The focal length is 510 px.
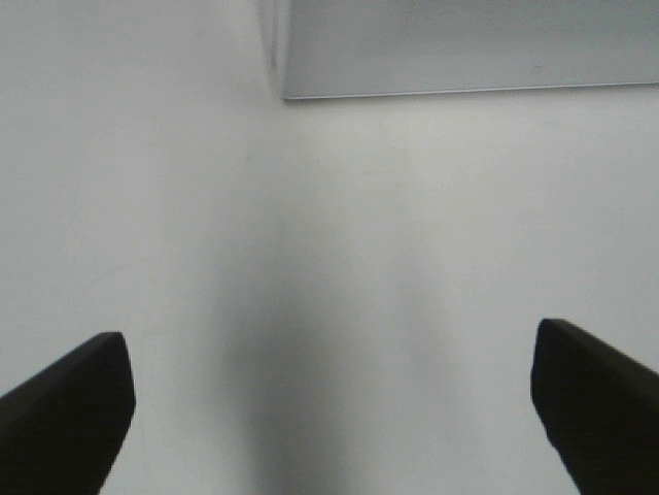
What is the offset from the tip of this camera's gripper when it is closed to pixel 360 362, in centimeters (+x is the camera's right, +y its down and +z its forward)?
(2.1, 5.6, 20.3)

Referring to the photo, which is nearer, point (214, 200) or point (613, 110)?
point (214, 200)

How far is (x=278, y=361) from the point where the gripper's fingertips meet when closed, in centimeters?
20.6

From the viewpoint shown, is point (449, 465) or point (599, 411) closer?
point (599, 411)

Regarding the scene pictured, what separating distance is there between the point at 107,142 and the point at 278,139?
0.370ft

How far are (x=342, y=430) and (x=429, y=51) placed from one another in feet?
0.77

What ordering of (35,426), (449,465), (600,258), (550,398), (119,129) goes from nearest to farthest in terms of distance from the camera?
(35,426) < (550,398) < (449,465) < (119,129) < (600,258)

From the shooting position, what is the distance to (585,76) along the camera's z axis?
37.3cm

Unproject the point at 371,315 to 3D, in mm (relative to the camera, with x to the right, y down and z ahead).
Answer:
(29, 59, 333)

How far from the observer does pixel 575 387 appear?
0.338 feet

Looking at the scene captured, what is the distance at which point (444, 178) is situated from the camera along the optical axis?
369 mm

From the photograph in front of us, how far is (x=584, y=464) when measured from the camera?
0.10m

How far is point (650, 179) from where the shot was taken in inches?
15.56

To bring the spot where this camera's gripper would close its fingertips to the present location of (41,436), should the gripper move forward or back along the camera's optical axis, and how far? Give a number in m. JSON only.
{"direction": "back", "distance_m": 0.035}

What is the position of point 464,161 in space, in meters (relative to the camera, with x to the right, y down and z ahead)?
(0.101, -0.047, 0.375)

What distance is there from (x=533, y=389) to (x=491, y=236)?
0.25 m

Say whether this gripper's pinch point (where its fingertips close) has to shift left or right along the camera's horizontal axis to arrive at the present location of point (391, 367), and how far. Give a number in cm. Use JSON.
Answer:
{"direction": "right", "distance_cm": 4.1}

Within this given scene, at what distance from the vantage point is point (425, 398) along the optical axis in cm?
32.4

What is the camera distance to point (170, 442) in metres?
0.30

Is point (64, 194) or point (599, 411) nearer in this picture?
point (599, 411)

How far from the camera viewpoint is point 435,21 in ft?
0.91

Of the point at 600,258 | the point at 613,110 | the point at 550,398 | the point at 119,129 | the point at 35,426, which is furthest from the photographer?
the point at 613,110

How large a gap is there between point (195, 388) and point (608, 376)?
0.26 m

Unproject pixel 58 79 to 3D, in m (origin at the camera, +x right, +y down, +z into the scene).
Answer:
(-0.182, -0.098, 0.346)

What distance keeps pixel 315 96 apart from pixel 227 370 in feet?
0.61

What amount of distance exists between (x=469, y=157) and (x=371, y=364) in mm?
167

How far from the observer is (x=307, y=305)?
12.95 inches
